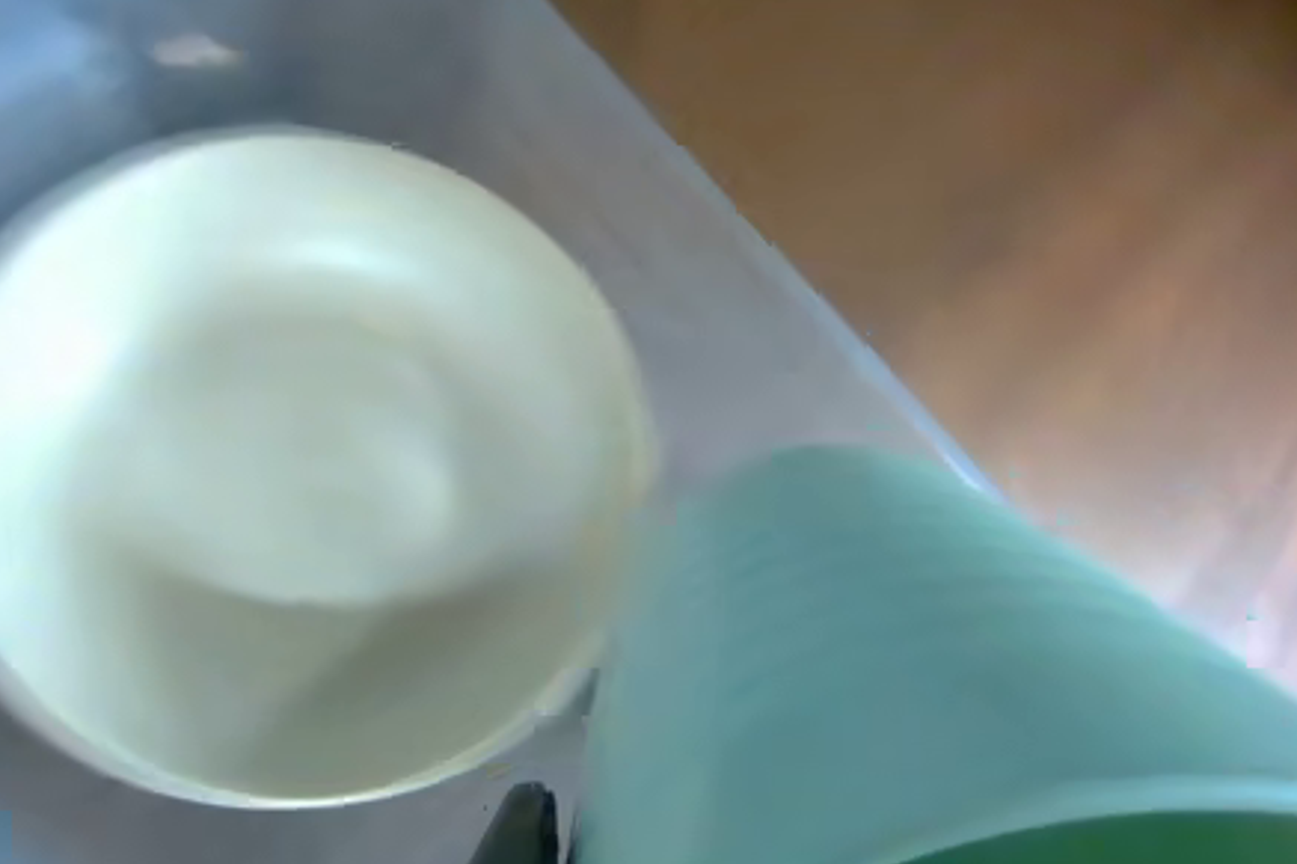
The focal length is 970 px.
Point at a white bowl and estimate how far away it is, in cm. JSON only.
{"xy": [280, 440], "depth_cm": 31.7}
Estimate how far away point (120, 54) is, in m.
0.353
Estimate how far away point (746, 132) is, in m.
0.450
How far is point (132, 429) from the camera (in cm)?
30.1
